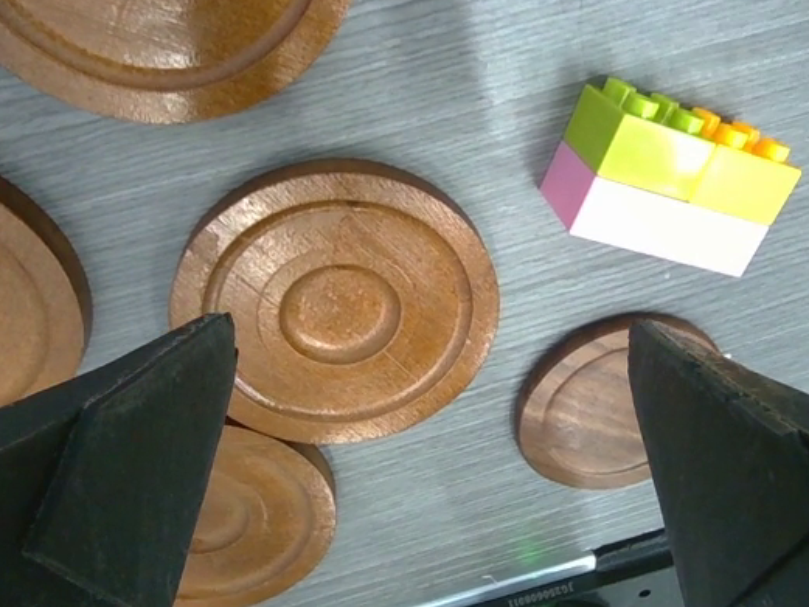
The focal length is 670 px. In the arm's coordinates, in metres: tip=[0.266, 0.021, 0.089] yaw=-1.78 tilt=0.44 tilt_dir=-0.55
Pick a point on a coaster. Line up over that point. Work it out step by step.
Coaster: at (337, 255)
Spot straight below the gripper: (399, 209)
Offset right in the picture ~ -0.020 m
Offset up in the picture ~ -0.016 m
Picture right, in the arm's axes = (cos(yaw), sin(yaw)) = (cos(-1.78), sin(-1.78)) = (-0.208, -0.978)
Picture up, in the arm's axes = (-sin(yaw), cos(yaw)) = (0.978, -0.208)
Move = offset right * picture right + offset up * picture up = -0.020 * (-0.208, -0.978) + (-0.016) * (0.978, -0.208) = (-0.011, 0.023) m
New position = tip + move = (0.266, 0.021) + (-0.011, 0.023) = (0.255, 0.044) m
Distance to move = sqrt((-0.011)**2 + 0.023**2) = 0.025 m
Already lined up (within 0.02 m)? 0.025 >= 0.02, so no
